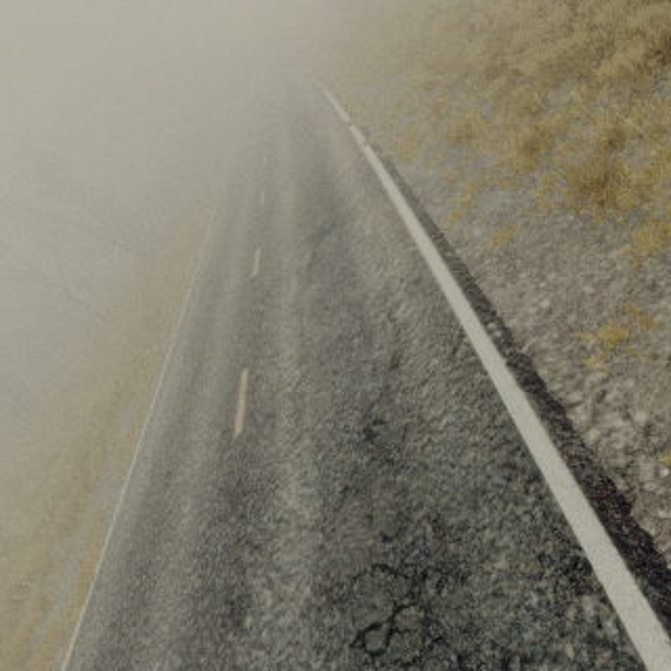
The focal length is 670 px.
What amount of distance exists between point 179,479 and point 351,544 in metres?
4.96

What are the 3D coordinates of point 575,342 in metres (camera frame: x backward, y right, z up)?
(-5.88, 1.94, 0.00)

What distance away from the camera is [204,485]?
31.1 feet

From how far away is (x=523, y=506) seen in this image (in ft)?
16.6

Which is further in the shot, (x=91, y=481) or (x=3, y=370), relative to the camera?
(x=3, y=370)

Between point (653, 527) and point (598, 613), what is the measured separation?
602 mm

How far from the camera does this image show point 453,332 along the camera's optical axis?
7.12m

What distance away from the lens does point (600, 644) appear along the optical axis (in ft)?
13.4

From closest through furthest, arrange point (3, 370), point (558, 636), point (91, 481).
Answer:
point (558, 636), point (91, 481), point (3, 370)

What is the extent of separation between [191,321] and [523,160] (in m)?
11.0

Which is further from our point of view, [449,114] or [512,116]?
[449,114]

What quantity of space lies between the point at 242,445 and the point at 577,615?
565cm

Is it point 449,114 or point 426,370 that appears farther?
point 449,114

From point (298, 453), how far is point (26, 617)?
841 cm

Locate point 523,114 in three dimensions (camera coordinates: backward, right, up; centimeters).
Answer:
(-960, 269, 324)

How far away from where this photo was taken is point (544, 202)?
297 inches

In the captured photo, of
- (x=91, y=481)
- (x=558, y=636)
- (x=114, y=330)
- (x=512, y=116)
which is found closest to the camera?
(x=558, y=636)

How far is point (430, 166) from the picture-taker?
11.3 meters

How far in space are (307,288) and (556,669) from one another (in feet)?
25.9

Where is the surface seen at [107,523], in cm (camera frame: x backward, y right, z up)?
(-1276, -422, -331)

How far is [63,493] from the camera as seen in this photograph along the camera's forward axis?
633 inches
